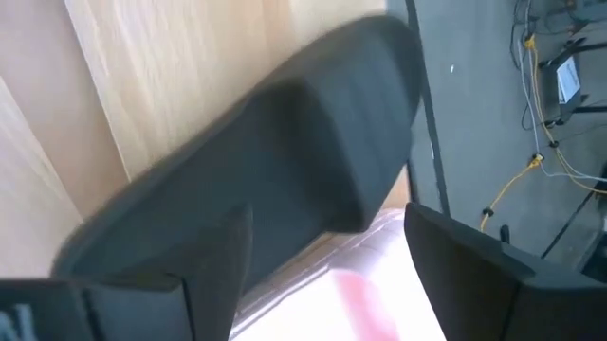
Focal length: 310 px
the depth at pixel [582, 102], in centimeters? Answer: Depth: 260 cm.
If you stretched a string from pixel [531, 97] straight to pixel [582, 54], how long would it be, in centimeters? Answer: Around 69 cm, point to point.
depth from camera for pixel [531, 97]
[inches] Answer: I'd say 91 in.
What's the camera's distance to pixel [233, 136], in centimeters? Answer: Roughly 15 cm.
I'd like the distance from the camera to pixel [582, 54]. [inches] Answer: 98 in or so.
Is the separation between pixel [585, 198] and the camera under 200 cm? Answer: No.
